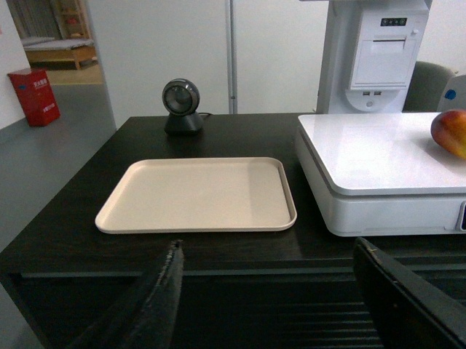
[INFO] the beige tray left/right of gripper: left
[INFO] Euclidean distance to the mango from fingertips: 436 mm
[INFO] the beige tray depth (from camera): 505 mm
